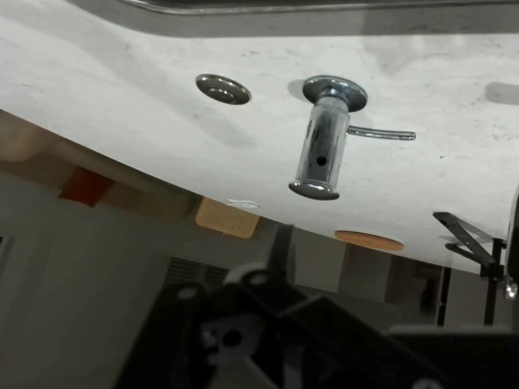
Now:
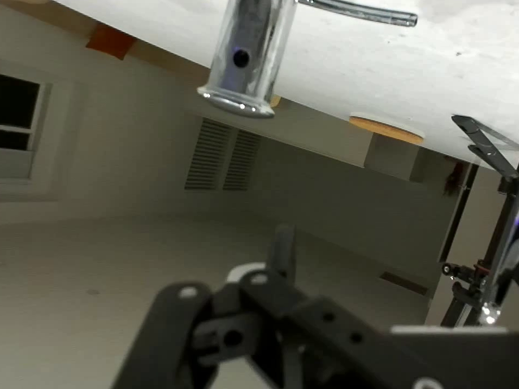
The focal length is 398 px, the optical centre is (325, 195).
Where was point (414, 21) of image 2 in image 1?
[414, 137]
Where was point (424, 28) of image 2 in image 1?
[418, 141]
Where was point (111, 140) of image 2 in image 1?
[73, 289]
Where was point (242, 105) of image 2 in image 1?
[321, 187]
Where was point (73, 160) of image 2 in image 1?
[28, 314]
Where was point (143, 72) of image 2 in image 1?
[113, 217]
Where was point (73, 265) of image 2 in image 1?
out of view
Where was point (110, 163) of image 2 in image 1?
[70, 314]
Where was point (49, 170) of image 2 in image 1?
[0, 328]
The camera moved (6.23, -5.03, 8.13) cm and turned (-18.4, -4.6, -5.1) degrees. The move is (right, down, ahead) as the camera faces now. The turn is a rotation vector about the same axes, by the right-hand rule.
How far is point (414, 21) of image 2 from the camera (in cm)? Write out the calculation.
In image 1: (414, 137)
Lens distortion: small
Corrected for the turn = (414, 137) rotated by (18.4, 4.6, 5.1) degrees = (472, 3)
Parallax in x = 472 - 414 = 58 px
Pixels from centre = 472 - 325 = 147 px
Depth = (focal length * move right - pixels from centre * move ahead) / parallax = (398 * 6.23 - 147 * 8.13) / 58 = (2479.54 - 1195.11) / 58 = 1284.43 / 58 = 22.1 cm
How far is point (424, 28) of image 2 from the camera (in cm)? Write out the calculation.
In image 1: (418, 141)
Lens distortion: small
Corrected for the turn = (418, 141) rotated by (18.4, 4.6, 5.1) degrees = (475, 8)
Parallax in x = 475 - 424 = 51 px
Pixels from centre = 475 - 325 = 150 px
Depth = (focal length * move right - pixels from centre * move ahead) / parallax = (398 * 6.23 - 150 * 8.13) / 51 = (2479.54 - 1219.5) / 51 = 1260.04 / 51 = 24.7 cm
